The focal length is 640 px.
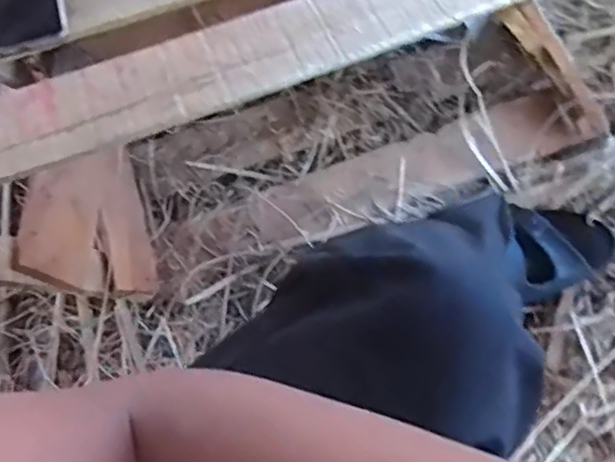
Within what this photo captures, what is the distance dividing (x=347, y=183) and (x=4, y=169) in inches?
16.69

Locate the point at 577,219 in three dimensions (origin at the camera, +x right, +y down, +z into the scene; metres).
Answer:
(0.294, -0.015, 0.753)

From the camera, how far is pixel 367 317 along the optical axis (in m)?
0.303

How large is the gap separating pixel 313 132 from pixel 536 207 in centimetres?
27.7

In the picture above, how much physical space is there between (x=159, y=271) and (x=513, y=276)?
381 millimetres

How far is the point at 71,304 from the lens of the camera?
27.79 inches

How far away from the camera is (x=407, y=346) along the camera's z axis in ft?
0.973

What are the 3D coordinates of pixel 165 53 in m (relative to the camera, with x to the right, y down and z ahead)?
(-0.115, -0.143, 0.496)

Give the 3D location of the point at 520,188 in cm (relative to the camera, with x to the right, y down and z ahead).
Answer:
(24.8, -5.2, 79.6)

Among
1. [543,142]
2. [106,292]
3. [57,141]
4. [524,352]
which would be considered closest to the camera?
[524,352]

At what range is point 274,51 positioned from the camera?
1.627 feet

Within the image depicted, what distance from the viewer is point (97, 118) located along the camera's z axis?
47.0 centimetres

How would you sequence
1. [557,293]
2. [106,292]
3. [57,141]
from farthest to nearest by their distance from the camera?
1. [557,293]
2. [106,292]
3. [57,141]

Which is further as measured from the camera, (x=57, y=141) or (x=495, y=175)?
(x=495, y=175)

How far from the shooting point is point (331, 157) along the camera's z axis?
0.789 meters

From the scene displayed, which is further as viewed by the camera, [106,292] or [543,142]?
[543,142]

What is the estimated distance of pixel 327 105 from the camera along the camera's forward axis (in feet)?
2.636

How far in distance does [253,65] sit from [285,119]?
0.995 ft

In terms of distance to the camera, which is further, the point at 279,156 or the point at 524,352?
the point at 279,156

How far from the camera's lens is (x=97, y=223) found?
0.665 meters

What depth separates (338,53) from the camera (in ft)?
1.629

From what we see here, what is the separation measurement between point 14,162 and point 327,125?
1.390ft

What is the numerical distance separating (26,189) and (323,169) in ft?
1.154
